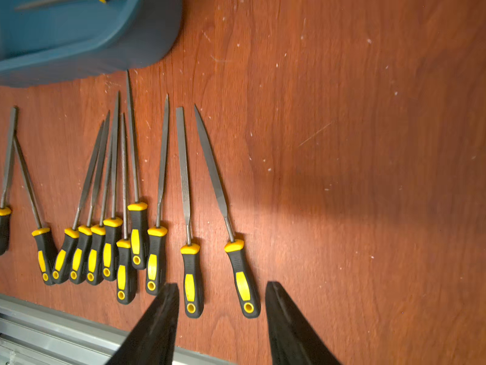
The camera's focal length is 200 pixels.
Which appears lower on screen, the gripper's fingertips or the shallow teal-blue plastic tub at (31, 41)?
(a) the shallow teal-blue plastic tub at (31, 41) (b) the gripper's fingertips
b
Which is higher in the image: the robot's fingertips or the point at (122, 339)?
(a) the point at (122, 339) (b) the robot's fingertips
b
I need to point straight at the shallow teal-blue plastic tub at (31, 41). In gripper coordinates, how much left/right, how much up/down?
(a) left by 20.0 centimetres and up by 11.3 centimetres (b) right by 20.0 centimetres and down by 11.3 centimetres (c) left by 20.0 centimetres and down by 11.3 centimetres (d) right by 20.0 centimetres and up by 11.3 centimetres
a
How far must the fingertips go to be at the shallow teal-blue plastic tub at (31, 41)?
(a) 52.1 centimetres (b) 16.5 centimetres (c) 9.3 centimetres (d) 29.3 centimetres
d
